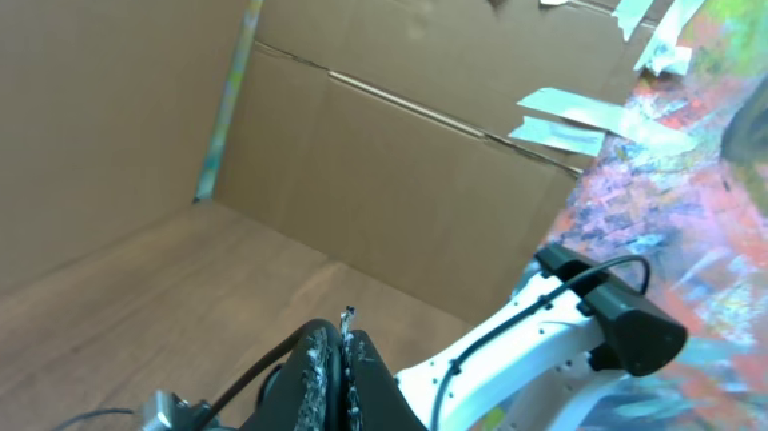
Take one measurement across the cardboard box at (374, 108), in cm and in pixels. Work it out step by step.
True size ~ 78.9 cm
Endpoints: (250, 66), (574, 177)
Apparent size = sqrt((574 - 250)**2 + (177 - 66)**2) = 342 px
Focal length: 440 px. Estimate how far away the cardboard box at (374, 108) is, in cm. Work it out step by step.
Distance from the camera = focal length * true size / apparent size = 440 * 78.9 / 342 = 101.5 cm
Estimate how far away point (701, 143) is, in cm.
85.8
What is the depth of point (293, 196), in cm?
112.9
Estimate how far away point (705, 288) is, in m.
0.927
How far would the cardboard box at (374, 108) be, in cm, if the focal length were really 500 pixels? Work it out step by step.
Distance from the camera = focal length * true size / apparent size = 500 * 78.9 / 342 = 115.4 cm
